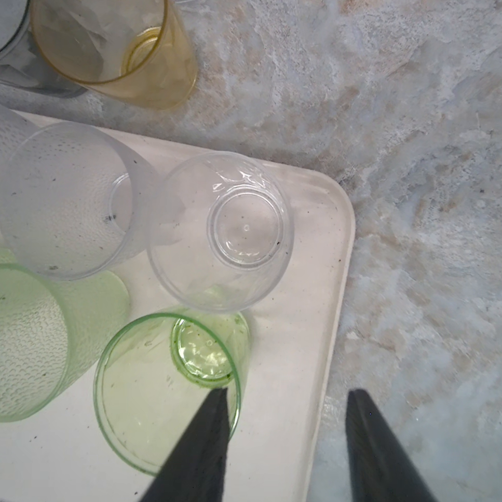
Of the gripper's right or left sides in the wrist camera view, which one lacks the frosted tumbler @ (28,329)?
right

Turned upside down, would this picture show the frosted tumbler on the gripper's left?
no

